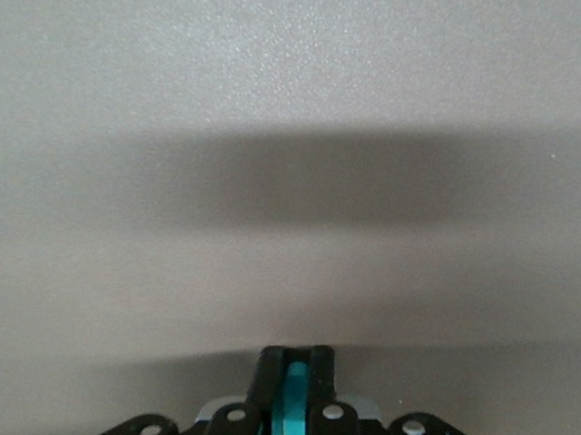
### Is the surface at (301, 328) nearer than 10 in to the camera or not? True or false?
true

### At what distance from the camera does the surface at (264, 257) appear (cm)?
15.4 cm

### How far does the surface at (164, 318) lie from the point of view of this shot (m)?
0.161 m

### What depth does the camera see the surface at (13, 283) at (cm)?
16.2 cm

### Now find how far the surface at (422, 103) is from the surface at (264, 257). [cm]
6.8 cm

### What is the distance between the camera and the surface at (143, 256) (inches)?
6.2 in

